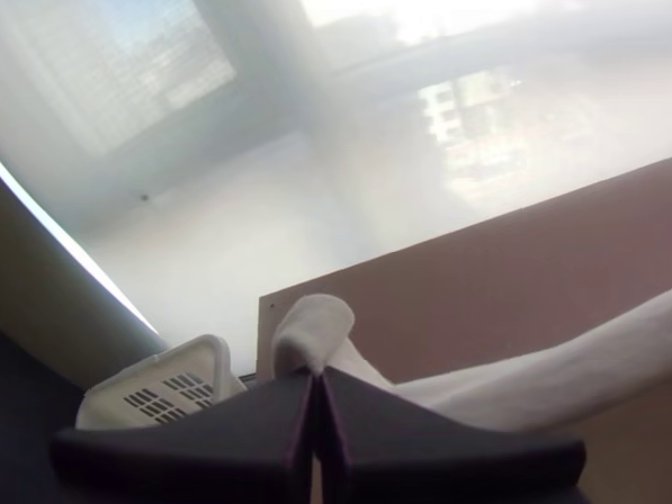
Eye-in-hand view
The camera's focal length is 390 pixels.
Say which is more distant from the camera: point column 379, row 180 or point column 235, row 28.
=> point column 379, row 180
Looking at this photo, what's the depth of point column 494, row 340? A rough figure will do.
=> 403 mm
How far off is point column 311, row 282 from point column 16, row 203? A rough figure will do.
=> 605 mm
